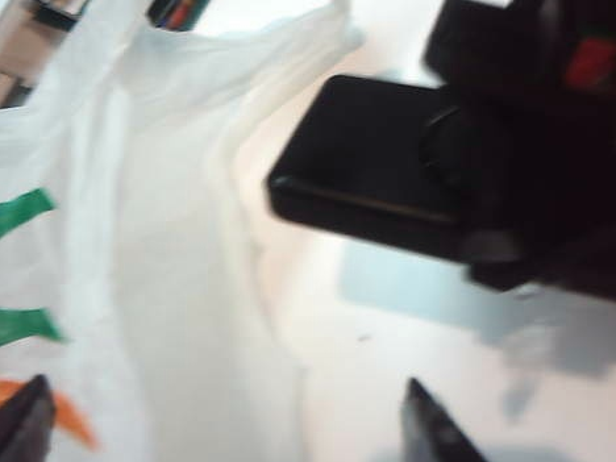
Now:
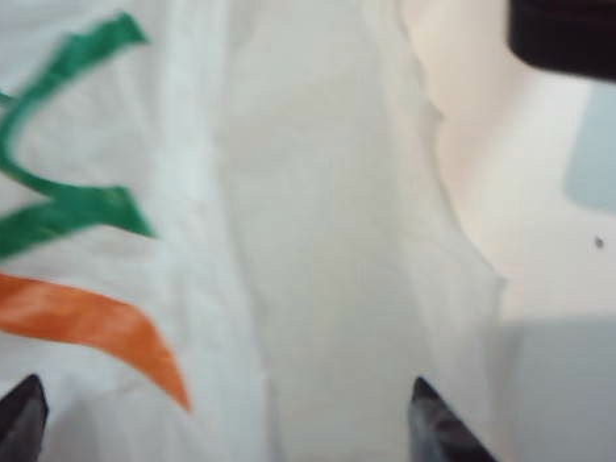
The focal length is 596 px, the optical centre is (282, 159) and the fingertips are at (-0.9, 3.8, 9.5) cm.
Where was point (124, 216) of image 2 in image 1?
[44, 330]
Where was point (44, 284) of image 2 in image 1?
out of view
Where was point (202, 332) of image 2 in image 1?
[104, 405]
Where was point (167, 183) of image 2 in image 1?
[75, 306]
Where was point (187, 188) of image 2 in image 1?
[91, 309]
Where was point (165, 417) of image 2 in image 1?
[80, 459]
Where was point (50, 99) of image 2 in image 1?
out of view
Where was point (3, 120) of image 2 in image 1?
out of view
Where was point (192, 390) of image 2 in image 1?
[98, 441]
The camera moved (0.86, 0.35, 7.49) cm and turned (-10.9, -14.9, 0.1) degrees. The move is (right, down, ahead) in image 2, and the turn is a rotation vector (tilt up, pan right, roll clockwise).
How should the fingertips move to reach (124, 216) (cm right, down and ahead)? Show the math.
In image 1: (44, 330)
Lens distortion: small
Corrected for the turn = (44, 330) rotated by (10.9, 14.9, -0.1) degrees = (216, 205)
Parallax in x = 216 - 124 = 92 px
Pixels from centre = 216 - 282 = -66 px
Depth = (focal length * move right - pixels from centre * move ahead) / parallax = (596 * 0.86 - (-66) * 7.49) / 92 = (512.56 - (-494.34)) / 92 = 1006.9 / 92 = 10.9 cm
Right of the camera = (x - centre x) * depth / focal length = (124 - 282) * 10.9 / 596 = -2.9 cm
Down from the camera = (y - centre y) * depth / focal length = (216 - 159) * 10.9 / 596 = 1.0 cm
From the fingertips = (right, down, depth) - fingertips = (-2.9, 1.0, 10.9) - (-0.9, 3.8, 9.5) = (-2.0, -2.8, 1.4) cm
Between the fingers? no
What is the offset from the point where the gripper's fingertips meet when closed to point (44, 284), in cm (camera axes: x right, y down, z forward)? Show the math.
In image 1: out of view, so can't triangulate
Depth by eye: about 10.2 cm
Right of the camera = (x - centre x) * depth / focal length = (44 - 282) * 10.2 / 596 = -4.1 cm
Down from the camera = (y - centre y) * depth / focal length = (284 - 159) * 10.2 / 596 = 2.1 cm
From the fingertips = (right, down, depth) - fingertips = (-4.1, 2.1, 10.2) - (-0.9, 3.8, 9.5) = (-3.2, -1.7, 0.7) cm
Between the fingers? maybe
